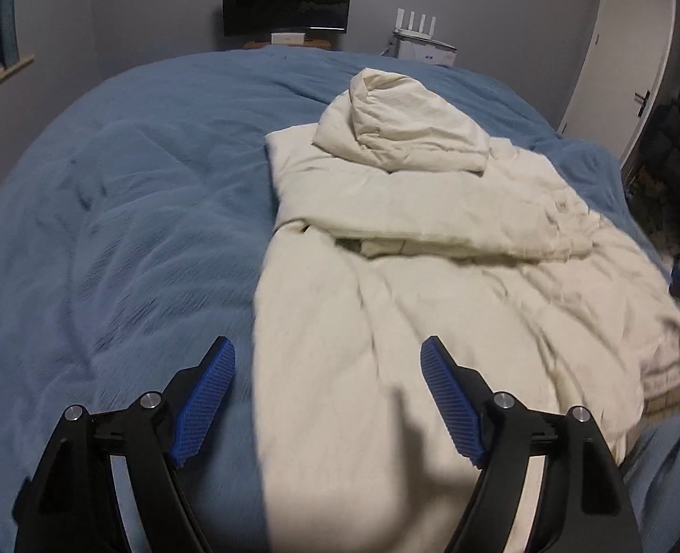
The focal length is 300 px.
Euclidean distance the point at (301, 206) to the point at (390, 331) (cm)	16
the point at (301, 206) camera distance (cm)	27
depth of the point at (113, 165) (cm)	29
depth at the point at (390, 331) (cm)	17
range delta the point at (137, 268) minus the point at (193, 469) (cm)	9
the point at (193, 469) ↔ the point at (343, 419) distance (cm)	7
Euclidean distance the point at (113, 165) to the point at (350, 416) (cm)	41
